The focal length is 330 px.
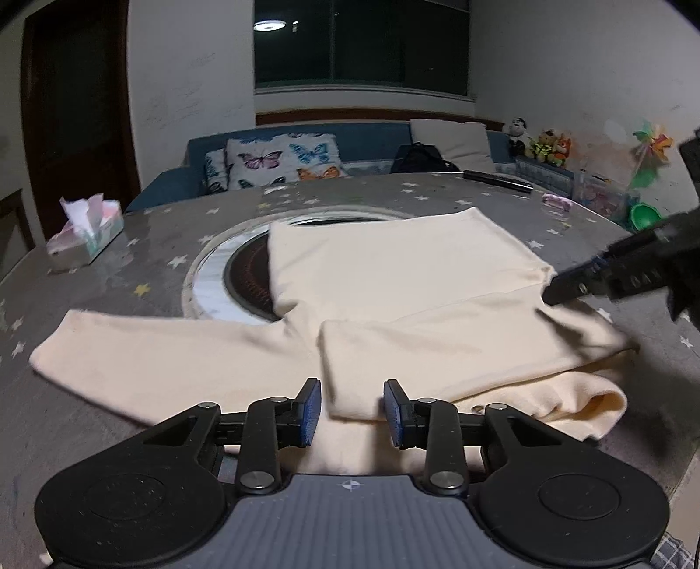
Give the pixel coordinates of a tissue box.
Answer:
(84, 238)

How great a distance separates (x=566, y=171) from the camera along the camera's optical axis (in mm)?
1684

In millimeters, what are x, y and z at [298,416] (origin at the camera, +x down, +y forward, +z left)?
(35, 101, 18)

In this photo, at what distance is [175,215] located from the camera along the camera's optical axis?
46.9 centimetres

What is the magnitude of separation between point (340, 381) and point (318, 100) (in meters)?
2.502

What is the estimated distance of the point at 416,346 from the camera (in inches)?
7.85

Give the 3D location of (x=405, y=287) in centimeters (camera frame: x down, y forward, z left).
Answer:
(-1.8, 27.8, -4.6)

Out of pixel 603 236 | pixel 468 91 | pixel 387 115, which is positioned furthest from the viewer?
pixel 468 91

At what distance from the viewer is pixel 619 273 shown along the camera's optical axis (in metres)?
0.149

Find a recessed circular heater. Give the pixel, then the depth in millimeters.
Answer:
[245,280], 300 millimeters

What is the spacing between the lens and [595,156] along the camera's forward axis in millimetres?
1558

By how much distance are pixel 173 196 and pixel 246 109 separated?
0.881 m

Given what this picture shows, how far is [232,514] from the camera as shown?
50 mm

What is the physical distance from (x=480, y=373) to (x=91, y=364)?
0.274m

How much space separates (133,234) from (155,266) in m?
0.157

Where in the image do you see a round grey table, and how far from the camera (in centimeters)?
(145, 258), 33.8 centimeters

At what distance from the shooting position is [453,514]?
0.165ft

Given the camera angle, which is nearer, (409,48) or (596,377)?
(596,377)

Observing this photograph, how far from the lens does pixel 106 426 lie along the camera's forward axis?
0.151m
